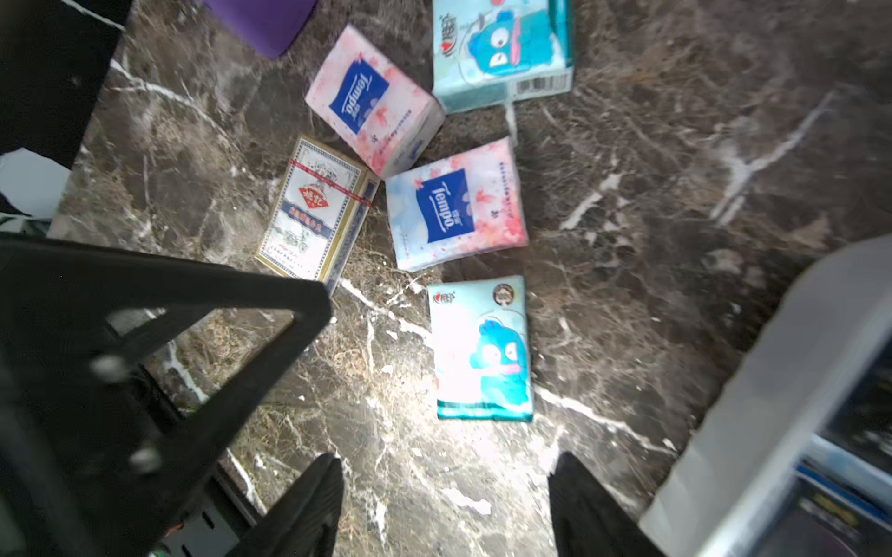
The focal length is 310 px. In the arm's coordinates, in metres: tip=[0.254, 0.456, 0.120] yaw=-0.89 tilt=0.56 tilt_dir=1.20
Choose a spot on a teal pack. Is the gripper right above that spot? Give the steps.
Teal pack: pixel (478, 312)
Where the gripper would land: (485, 390)
Offset right in the picture ≈ -0.003 m
Offset up in the picture ≈ 0.040 m
Picture right, in the arm's axes = (cos(yaw), sin(yaw)) = (cos(-0.89), sin(-0.89)) = (0.629, -0.777)
Picture up, in the arm's axes = (-sin(yaw), cos(yaw)) = (0.777, 0.629)
Move = offset right × picture right + offset up × picture up = -0.003 × (0.629, -0.777) + 0.040 × (0.777, 0.629) = (0.029, 0.027) m
Goal = tip + move = (0.254, 0.456) + (0.029, 0.027) = (0.283, 0.483) m
Distance to move = √(0.029² + 0.027²) = 0.040 m
Lined up (within 0.02 m)? 0.040 ≥ 0.02, so no
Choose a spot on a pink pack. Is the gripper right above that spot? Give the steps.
Pink pack: pixel (376, 107)
Where the gripper would land: (485, 390)
Offset right in the picture ≈ -0.062 m
Offset up in the picture ≈ 0.148 m
Picture right, in the arm's axes = (cos(yaw), sin(yaw)) = (cos(-0.89), sin(-0.89)) = (0.629, -0.777)
Picture up, in the arm's axes = (-sin(yaw), cos(yaw)) = (0.777, 0.629)
Move = offset right × picture right + offset up × picture up = -0.062 × (0.629, -0.777) + 0.148 × (0.777, 0.629) = (0.076, 0.141) m
Goal = tip + move = (0.254, 0.456) + (0.076, 0.141) = (0.330, 0.597) m
Distance to move = √(0.076² + 0.141²) = 0.160 m
Lined up (within 0.02 m)? 0.160 ≥ 0.02, so no
